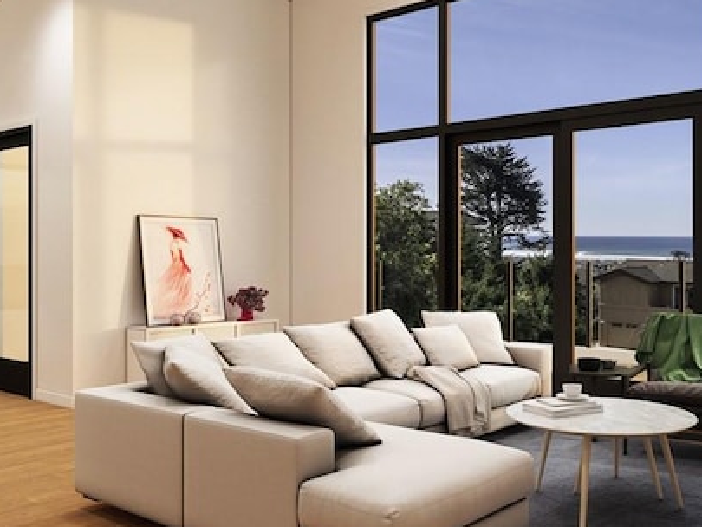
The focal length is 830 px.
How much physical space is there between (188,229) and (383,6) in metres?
2.60

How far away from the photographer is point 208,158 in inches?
291

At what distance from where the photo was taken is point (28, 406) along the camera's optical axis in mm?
6673

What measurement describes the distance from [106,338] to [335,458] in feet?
13.0

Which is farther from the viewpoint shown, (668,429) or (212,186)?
(212,186)

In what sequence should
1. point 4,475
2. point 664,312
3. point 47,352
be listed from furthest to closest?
point 47,352 > point 664,312 > point 4,475

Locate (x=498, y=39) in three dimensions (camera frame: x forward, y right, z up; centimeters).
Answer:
(664, 120, 184)

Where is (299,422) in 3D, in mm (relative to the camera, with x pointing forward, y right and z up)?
(3158, -193, -596)

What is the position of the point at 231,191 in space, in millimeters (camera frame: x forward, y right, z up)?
(7602, -1081, 657)

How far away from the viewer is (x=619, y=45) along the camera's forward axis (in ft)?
19.4

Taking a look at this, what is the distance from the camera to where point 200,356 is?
3.81 metres

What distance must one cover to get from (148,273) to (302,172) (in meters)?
1.91

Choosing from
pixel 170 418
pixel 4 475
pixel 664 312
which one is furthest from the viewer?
pixel 664 312

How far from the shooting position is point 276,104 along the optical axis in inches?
314

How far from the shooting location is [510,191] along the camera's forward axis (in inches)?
261

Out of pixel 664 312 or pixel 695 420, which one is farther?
pixel 664 312

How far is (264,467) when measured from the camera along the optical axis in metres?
3.00

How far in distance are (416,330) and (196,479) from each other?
2.42 meters

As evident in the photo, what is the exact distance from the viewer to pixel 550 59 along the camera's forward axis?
633cm

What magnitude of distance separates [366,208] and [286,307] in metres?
1.34

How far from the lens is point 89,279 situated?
6532 millimetres

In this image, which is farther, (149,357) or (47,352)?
(47,352)

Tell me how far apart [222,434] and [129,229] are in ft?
12.9
